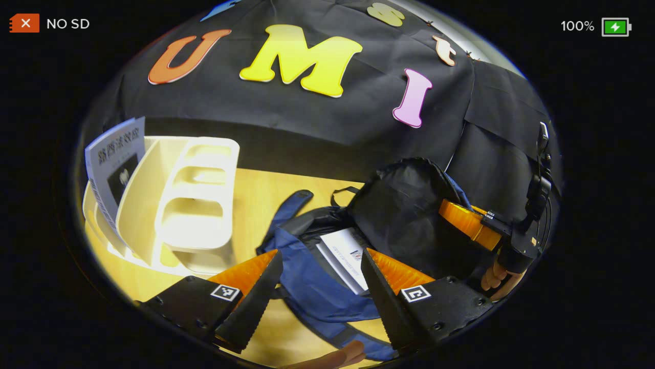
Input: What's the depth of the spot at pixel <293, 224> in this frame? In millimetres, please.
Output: 303 mm
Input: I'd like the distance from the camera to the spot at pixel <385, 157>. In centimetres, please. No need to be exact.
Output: 61 cm
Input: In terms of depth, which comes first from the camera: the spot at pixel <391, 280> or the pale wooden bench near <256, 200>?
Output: the spot at pixel <391, 280>
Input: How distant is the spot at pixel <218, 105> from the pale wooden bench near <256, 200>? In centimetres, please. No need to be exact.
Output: 35 cm
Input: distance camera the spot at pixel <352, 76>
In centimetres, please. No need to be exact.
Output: 41 cm
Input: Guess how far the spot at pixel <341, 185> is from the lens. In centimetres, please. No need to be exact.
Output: 65 cm
